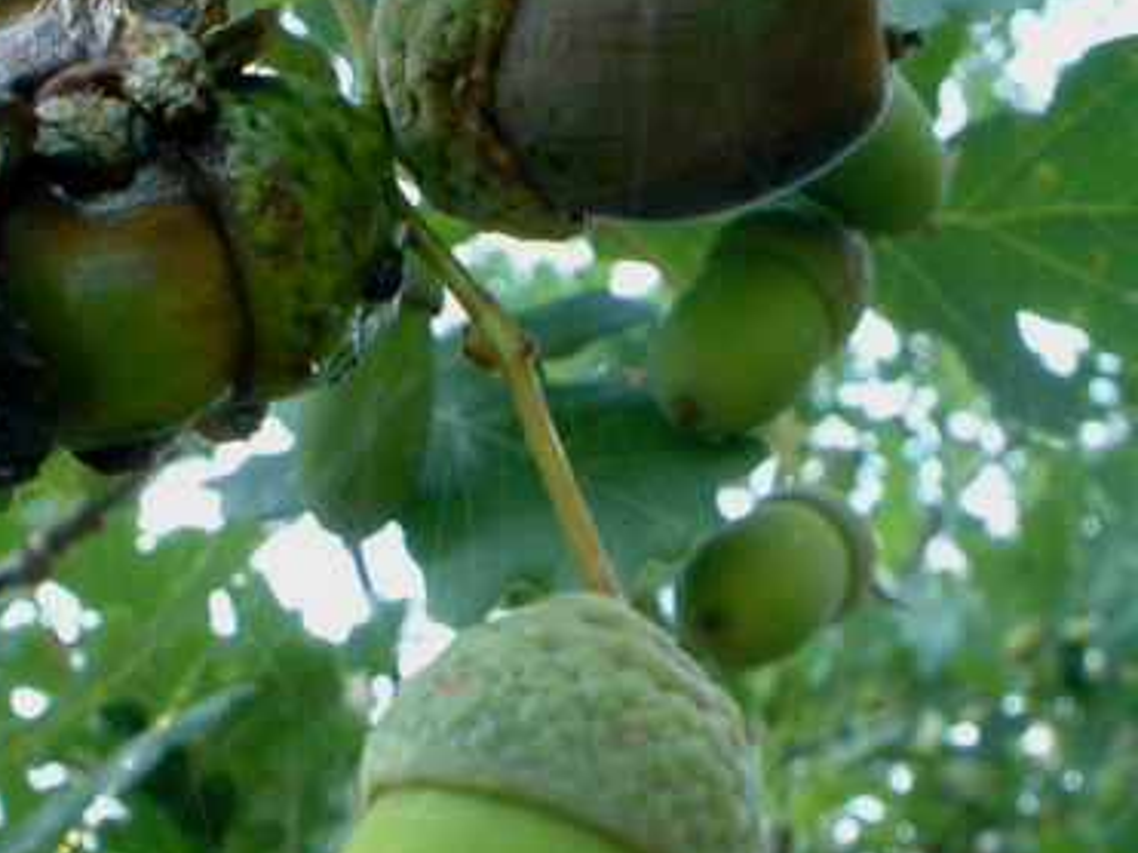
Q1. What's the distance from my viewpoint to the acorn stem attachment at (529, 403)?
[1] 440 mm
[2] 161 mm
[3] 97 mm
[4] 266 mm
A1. 2

